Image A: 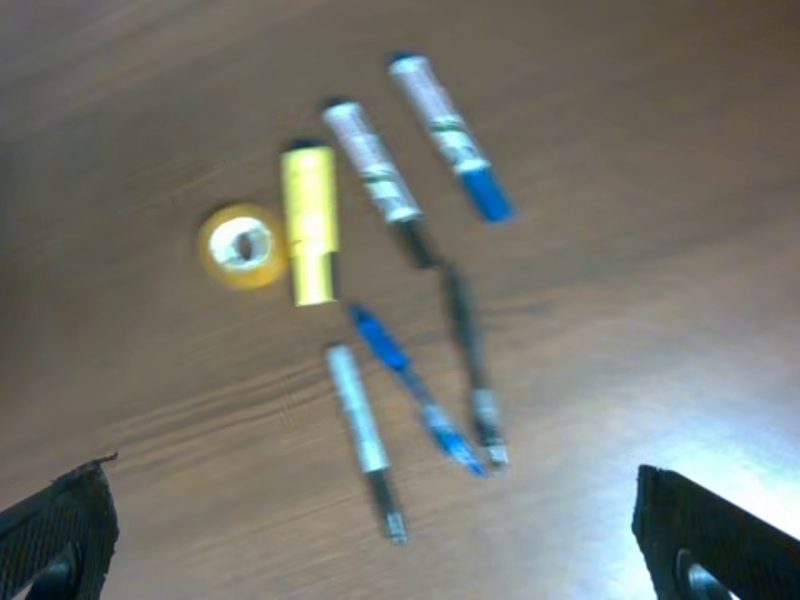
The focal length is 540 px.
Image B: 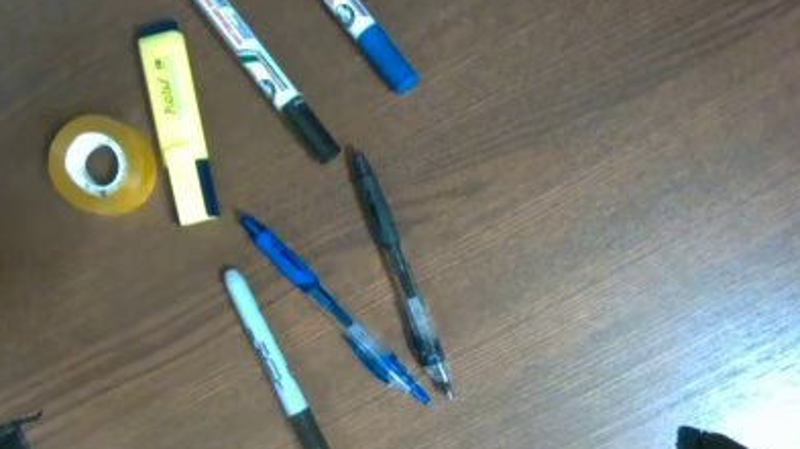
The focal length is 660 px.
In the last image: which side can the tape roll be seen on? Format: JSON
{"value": "left"}
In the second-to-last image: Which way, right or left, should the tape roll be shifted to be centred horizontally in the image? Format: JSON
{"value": "right"}
